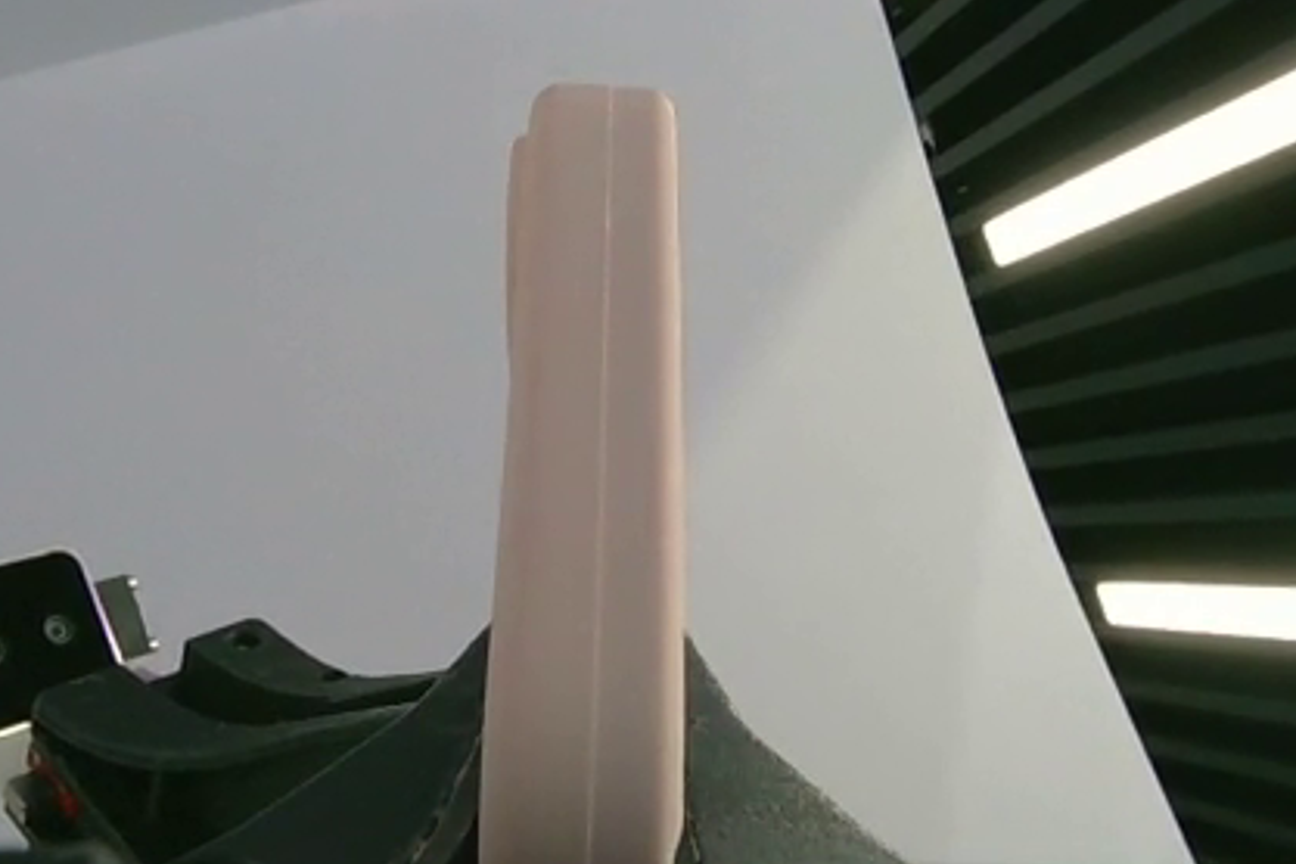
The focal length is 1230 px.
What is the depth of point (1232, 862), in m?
2.83
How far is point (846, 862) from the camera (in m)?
0.08
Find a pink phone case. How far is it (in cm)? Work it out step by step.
Position in the image: (585, 707)
Opposite edges: (496, 600), (682, 608)
Size in pixels = sqrt((682 - 496)**2 + (608 - 600)**2) = 186 px
Physical size ~ 1.4 cm
Distance from the camera = focal length * physical size / size in pixels = 1230 * 1.4 / 186 = 9.3 cm
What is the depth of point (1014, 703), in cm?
97.1
